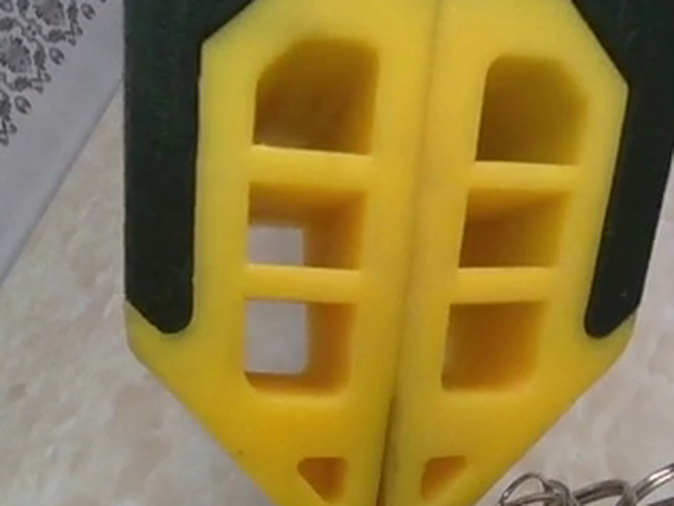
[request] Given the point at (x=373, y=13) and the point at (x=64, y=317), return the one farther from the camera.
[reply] point at (x=64, y=317)
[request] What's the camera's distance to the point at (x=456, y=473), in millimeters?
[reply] 86
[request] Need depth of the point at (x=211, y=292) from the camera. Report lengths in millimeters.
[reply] 75
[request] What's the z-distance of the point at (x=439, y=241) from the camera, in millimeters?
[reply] 77
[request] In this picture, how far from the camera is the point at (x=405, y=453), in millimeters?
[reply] 83
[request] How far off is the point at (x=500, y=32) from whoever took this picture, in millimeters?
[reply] 72
